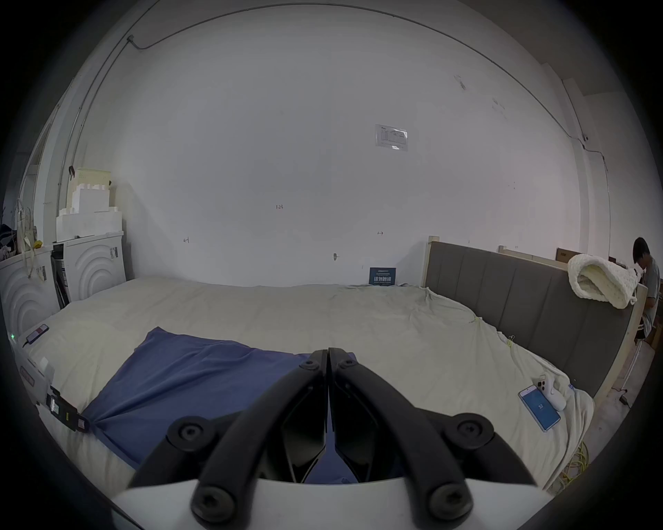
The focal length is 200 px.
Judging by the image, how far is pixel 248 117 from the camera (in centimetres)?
93.8

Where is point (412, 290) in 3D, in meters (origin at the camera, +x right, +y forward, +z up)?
(0.456, 1.047, -0.143)

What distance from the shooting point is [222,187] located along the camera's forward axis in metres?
1.02

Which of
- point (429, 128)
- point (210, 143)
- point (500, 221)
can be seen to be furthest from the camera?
point (500, 221)

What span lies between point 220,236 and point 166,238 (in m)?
0.46

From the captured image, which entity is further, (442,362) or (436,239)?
(436,239)

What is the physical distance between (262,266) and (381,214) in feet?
2.60

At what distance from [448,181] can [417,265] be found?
2.113ft

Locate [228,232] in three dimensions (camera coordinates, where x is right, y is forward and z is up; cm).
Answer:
(-62.7, 108.1, 19.9)

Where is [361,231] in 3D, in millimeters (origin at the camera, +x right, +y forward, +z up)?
(180, 1164, 206)

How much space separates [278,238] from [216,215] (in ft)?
1.41

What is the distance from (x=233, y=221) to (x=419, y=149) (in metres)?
1.28

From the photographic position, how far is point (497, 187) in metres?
1.18

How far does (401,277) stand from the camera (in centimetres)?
124.7

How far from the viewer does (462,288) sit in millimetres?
792

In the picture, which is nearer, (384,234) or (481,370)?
(481,370)

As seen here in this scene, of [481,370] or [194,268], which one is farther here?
[194,268]

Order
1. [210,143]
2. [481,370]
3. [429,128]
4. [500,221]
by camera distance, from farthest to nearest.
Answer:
1. [500,221]
2. [429,128]
3. [210,143]
4. [481,370]

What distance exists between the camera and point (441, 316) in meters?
0.72

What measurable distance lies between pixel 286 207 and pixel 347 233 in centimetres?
39.2

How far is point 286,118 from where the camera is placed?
97.1cm

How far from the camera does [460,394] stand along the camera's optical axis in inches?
13.13

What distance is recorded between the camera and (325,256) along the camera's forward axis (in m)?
1.17
